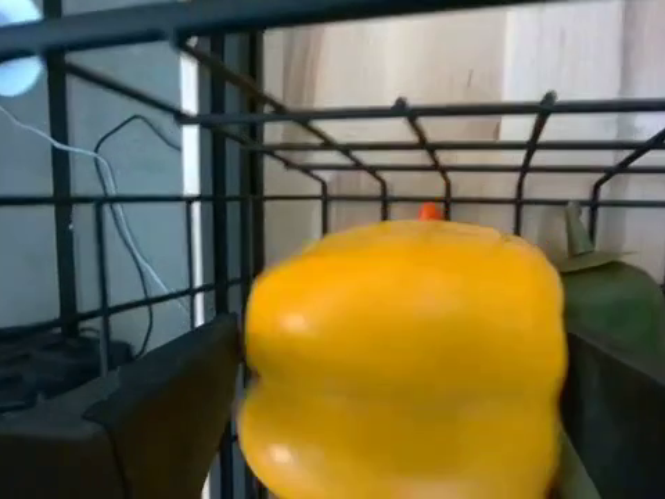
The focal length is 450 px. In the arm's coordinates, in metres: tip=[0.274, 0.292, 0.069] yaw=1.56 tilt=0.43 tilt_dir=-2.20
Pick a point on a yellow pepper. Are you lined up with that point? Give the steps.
Yellow pepper: at (405, 363)
Where the gripper would land: (391, 331)
Offset right in the picture ≈ 0.009 m
Offset up in the picture ≈ 0.001 m
Picture right, in the arm's axes = (cos(yaw), sin(yaw)) = (cos(1.56), sin(1.56)) = (0.011, 1.000)
Picture up, in the arm's axes = (-sin(yaw), cos(yaw)) = (-1.000, 0.011)
Move = offset right × picture right + offset up × picture up = 0.009 × (0.011, 1.000) + 0.001 × (-1.000, 0.011) = (-0.001, 0.009) m
New position = tip + move = (0.274, 0.292) + (-0.001, 0.009) = (0.273, 0.301) m
Length of the move = √((-0.001)² + 0.009²) = 0.009 m
Lined up (within 0.02 m)? 0.009 < 0.02, so yes
